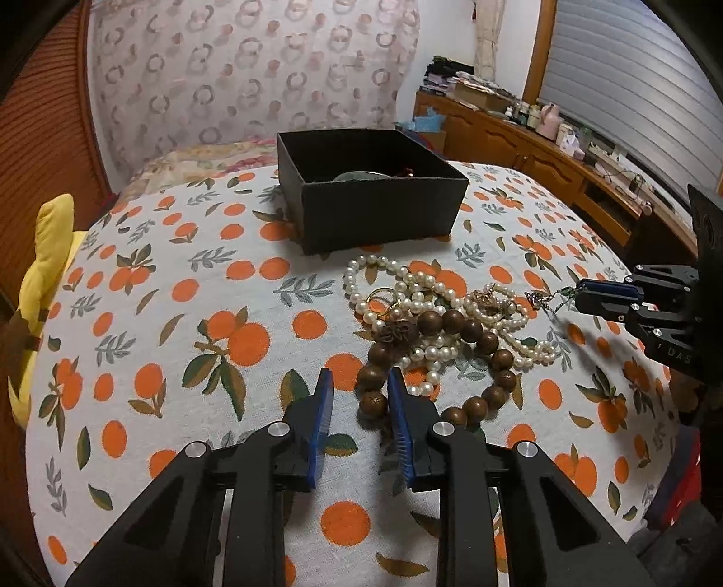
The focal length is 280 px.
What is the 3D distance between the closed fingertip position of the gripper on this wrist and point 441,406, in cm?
4.5

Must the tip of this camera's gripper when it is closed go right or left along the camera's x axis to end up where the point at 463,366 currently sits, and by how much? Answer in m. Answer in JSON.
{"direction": "right", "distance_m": 0.059}

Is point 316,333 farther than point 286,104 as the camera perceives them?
No

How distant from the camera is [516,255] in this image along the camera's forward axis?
22.9 centimetres

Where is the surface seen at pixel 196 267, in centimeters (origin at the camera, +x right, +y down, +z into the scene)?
(-12.0, -2.9, 17.6)

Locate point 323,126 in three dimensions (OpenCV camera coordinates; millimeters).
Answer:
(-287, -1362, 1763)

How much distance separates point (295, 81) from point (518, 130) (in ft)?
4.844

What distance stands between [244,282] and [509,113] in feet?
6.561

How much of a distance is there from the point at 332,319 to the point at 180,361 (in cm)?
9.4

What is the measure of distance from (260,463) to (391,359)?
0.288ft

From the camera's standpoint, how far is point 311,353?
145mm

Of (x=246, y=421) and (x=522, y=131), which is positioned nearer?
(x=246, y=421)

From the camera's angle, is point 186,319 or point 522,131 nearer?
point 186,319

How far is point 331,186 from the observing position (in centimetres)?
15.5

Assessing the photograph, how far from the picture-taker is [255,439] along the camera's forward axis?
71 millimetres

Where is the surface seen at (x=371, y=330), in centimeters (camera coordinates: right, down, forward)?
(0.6, 1.3, 15.9)

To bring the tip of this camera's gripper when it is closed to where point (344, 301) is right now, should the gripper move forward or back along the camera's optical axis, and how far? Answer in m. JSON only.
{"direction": "forward", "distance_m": 0.040}

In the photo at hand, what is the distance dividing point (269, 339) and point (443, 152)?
2068 mm

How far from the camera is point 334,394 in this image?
13.2cm

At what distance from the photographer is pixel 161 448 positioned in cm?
9.8

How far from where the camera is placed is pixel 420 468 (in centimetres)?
6.6

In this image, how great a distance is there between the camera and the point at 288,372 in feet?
0.447

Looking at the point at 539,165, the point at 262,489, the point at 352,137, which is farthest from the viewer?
the point at 539,165

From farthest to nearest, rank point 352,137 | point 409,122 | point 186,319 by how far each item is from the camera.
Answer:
point 409,122
point 352,137
point 186,319

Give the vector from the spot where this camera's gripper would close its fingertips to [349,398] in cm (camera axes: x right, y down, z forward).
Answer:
(-0.5, 1.0, 0.1)

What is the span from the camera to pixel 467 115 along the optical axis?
141.8cm

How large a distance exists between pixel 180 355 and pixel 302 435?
10.1 cm
